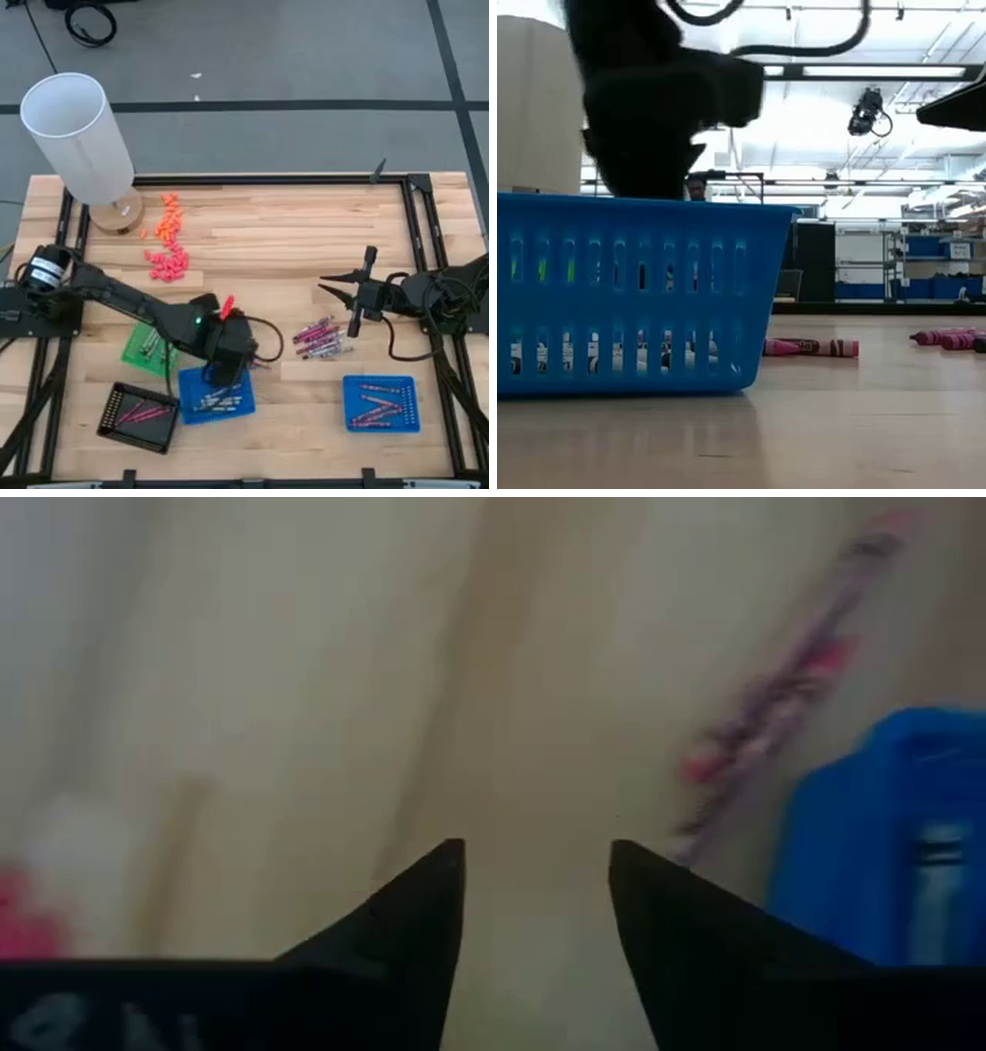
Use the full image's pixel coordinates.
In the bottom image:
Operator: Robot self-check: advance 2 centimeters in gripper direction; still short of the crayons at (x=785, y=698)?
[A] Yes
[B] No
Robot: A
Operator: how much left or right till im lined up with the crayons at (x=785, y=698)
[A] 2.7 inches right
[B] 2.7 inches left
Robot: A
